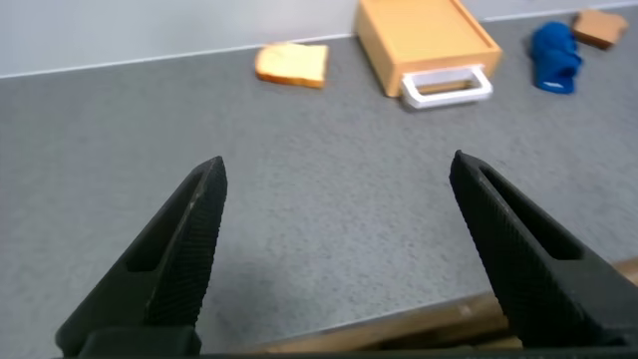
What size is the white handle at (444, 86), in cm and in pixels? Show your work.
Real size: about 15.4 cm
Opposite edges: (402, 92), (488, 81)
Size in pixels = sqrt((488 - 402)^2 + (92 - 81)^2) = 87 px
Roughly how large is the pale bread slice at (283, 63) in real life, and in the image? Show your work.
Real size: about 13.1 cm
Opposite edges: (255, 62), (325, 66)
Size in pixels = sqrt((325 - 255)^2 + (66 - 62)^2) = 70 px
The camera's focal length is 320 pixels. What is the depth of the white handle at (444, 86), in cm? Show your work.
Distance from the camera = focal length * real size / size in pixels = 320 * 15.4 / 87 = 56.6 cm
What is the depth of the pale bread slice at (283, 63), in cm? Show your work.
Distance from the camera = focal length * real size / size in pixels = 320 * 13.1 / 70 = 59.9 cm
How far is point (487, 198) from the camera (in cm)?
9.7
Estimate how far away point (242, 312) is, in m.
0.38
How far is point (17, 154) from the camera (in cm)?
50.6
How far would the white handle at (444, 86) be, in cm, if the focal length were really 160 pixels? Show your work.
Distance from the camera = focal length * real size / size in pixels = 160 * 15.4 / 87 = 28.3 cm
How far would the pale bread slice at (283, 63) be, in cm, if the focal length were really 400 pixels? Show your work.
Distance from the camera = focal length * real size / size in pixels = 400 * 13.1 / 70 = 74.9 cm
